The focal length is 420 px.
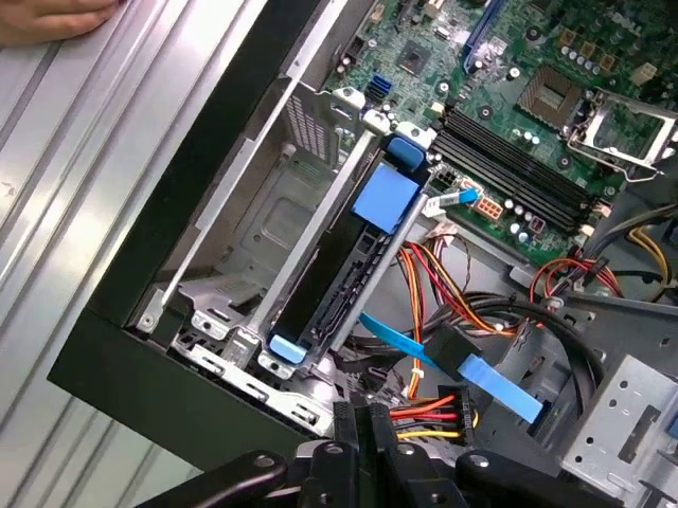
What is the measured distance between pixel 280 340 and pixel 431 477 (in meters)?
0.107

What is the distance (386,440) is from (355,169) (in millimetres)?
124

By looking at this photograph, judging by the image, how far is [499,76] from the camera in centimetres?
33.7

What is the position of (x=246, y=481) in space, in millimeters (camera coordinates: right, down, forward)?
(-21, 50, 93)

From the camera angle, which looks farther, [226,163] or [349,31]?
[349,31]

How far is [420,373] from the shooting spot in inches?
10.43

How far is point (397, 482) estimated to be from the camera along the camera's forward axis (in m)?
0.096

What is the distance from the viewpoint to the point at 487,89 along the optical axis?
337 millimetres

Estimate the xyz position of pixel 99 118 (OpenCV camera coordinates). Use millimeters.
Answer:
(-201, -118, 346)

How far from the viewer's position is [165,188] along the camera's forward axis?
17.6 centimetres

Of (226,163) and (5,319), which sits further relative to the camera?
(5,319)

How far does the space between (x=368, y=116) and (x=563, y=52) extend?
0.237 meters

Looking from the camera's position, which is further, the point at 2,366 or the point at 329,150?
the point at 2,366

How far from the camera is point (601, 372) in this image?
236 mm

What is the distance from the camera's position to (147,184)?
0.350m

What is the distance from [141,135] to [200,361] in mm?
246

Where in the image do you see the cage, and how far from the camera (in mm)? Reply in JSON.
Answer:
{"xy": [265, 212], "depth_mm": 349}

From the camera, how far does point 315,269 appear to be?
0.199m
